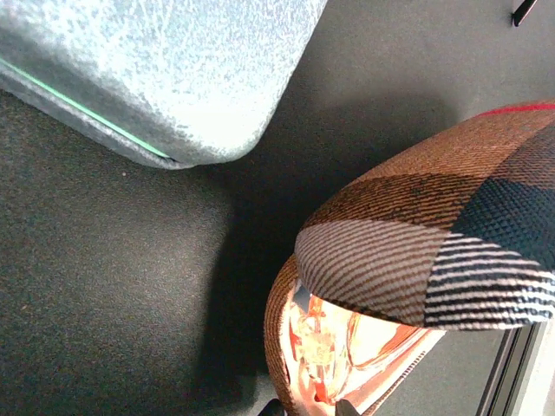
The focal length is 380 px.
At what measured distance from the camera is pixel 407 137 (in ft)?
0.495

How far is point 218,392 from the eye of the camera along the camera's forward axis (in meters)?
0.107

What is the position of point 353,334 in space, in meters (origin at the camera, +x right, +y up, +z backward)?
(0.023, -0.038, -0.110)

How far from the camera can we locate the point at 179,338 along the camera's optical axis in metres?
0.099

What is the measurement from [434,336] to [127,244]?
10.8 cm

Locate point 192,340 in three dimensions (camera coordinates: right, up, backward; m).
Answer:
(-0.022, -0.035, -0.101)

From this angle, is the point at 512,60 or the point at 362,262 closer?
the point at 362,262

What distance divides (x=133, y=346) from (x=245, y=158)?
55 millimetres

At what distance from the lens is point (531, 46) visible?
223mm

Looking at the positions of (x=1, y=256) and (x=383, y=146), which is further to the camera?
(x=383, y=146)

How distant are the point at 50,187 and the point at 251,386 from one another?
77 mm

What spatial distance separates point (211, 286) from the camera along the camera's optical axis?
0.103 m

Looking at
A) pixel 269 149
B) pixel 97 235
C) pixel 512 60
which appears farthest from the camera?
pixel 512 60

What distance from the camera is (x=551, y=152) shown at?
0.069 m

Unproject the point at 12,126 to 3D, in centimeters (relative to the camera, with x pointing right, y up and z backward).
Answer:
(-4.9, 1.5, -7.4)

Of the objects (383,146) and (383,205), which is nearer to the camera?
(383,205)

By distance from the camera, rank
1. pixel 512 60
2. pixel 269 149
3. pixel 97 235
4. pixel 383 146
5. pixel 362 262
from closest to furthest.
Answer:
pixel 362 262
pixel 97 235
pixel 269 149
pixel 383 146
pixel 512 60

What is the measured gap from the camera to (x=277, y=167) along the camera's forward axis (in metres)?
0.112

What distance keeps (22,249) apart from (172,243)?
30mm

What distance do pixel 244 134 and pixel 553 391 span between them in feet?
1.373

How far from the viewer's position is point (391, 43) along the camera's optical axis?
0.458ft

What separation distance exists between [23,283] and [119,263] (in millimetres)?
18

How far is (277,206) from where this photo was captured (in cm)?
11.4
